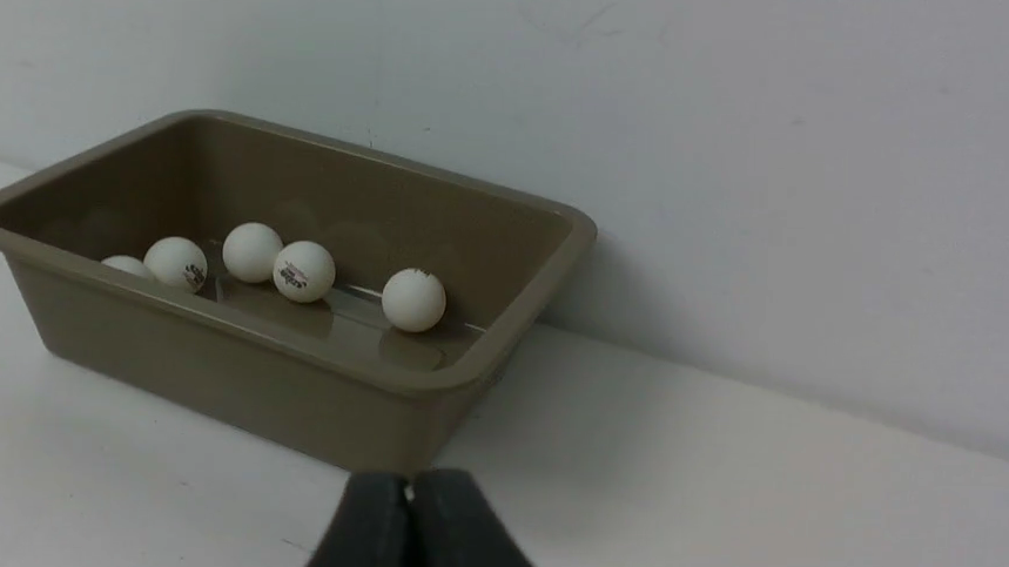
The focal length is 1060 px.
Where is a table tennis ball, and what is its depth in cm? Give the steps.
Location: (304, 263)
Edges: (274, 271), (335, 271)
Apparent size = 335 − 274 = 61 px
True size ≈ 3.9 cm
Distance from the camera = focal length × true size ÷ apparent size = 1060 × 3.9 ÷ 61 = 67.8 cm
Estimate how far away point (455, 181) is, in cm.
66.3
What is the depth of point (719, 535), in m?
0.532
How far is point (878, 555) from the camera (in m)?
0.528
